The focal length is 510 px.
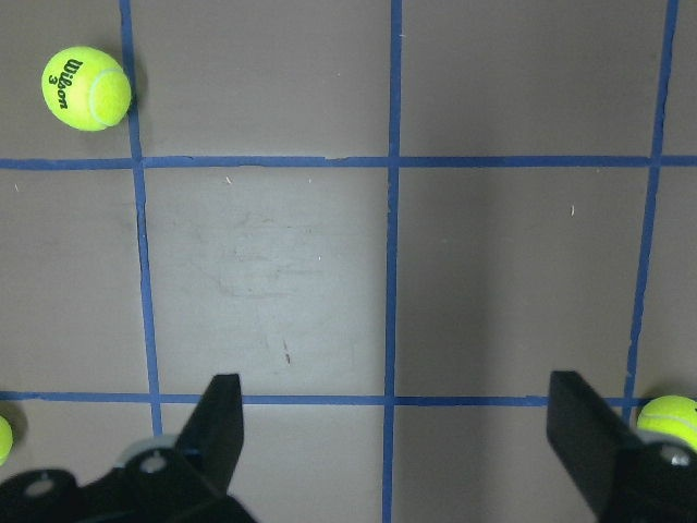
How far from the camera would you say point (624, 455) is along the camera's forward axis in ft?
0.35

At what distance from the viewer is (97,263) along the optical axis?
0.49m

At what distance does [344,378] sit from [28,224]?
33.9cm

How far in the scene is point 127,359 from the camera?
0.51m

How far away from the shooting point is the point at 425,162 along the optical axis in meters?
0.47

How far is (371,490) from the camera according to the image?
534 mm

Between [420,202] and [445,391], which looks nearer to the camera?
[420,202]

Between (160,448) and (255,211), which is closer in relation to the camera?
(160,448)

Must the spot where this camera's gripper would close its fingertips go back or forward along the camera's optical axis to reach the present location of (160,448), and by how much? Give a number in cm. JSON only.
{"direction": "back", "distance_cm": 5.5}

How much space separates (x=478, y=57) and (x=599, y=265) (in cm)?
22.5

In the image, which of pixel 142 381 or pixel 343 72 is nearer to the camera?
pixel 343 72

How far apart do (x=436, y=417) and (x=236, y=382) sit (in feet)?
1.36

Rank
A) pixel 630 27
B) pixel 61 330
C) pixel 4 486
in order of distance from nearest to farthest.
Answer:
pixel 4 486, pixel 630 27, pixel 61 330

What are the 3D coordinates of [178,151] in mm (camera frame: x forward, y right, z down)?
(471, -166, -100)

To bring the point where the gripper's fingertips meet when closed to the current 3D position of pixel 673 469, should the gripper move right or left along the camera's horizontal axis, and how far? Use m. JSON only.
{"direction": "right", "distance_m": 0.047}

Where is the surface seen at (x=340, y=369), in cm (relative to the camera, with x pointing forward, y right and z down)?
(50.9, -1.7, 11.0)

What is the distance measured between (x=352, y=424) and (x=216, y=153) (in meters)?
0.30

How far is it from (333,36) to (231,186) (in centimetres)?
16.4

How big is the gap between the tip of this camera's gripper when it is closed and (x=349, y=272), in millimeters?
333

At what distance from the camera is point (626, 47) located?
1.467ft

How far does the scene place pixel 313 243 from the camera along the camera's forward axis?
48.5 centimetres

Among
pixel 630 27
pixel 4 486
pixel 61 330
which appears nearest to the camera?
pixel 4 486

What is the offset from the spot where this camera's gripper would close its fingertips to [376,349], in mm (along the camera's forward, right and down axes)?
(345, 7, 50)

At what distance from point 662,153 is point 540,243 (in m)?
0.14

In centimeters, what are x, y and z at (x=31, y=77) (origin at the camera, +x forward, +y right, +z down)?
(46.1, -29.7, -16.5)

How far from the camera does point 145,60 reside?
45.6cm

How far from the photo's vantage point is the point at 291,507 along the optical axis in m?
0.54
